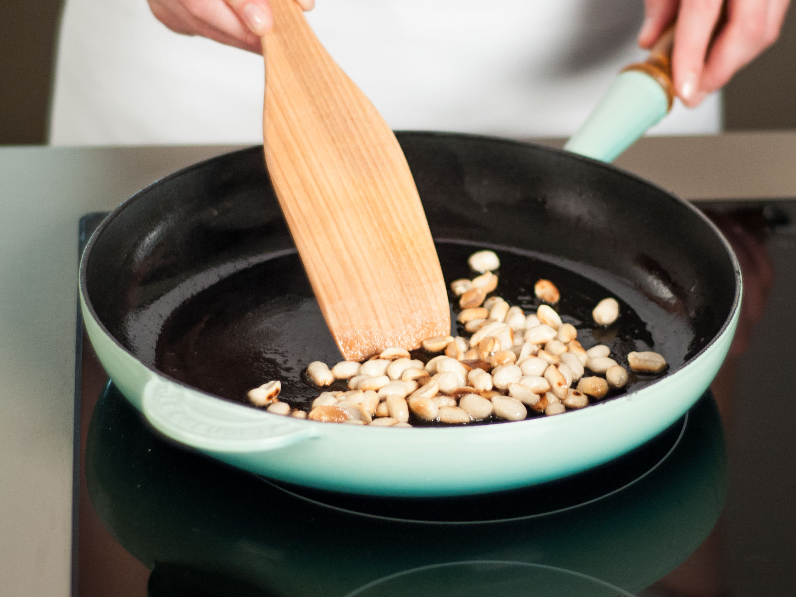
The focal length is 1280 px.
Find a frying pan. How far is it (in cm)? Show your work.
Pixel: (261, 313)
Opposite edges: (89, 323), (739, 299)
Size in pixels = √((739 - 89)² + (323 - 299)²) = 650 px
Physical size ≈ 28.4 cm
Distance = focal length · physical size / size in pixels = 1280 · 28.4 / 650 = 55.9 cm
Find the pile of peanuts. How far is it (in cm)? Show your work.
Pixel: (474, 365)
Opposite edges: (255, 404), (656, 353)
Size in pixels = √((656 - 255)² + (404 - 353)²) = 404 px
Physical size ≈ 16.5 cm
Distance = focal length · physical size / size in pixels = 1280 · 16.5 / 404 = 52.3 cm
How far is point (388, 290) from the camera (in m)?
0.555
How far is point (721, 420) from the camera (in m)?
0.504
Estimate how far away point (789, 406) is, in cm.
51.2
